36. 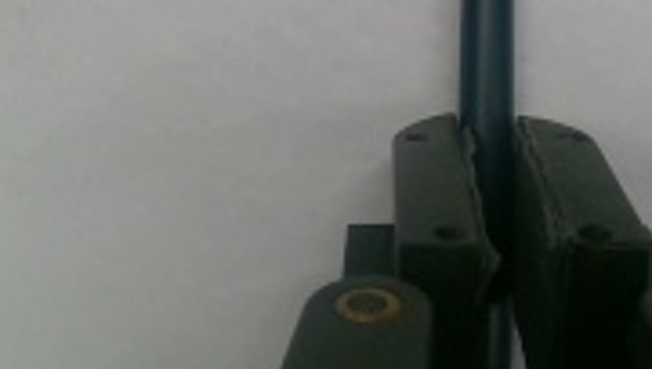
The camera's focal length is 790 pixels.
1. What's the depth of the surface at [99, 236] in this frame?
12.1 centimetres
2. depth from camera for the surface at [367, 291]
7.5 centimetres
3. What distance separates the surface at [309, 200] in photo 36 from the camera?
11.7 centimetres
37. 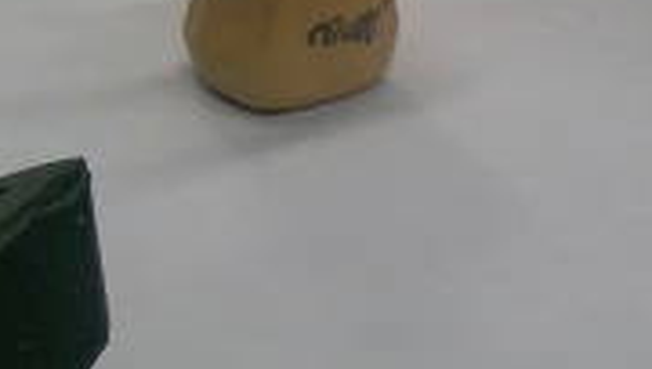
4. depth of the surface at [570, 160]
29.2 centimetres
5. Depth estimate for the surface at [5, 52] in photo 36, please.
12.1 centimetres
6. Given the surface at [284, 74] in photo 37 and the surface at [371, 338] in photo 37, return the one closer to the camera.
The surface at [371, 338] in photo 37
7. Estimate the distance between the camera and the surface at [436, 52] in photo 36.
11.2 centimetres
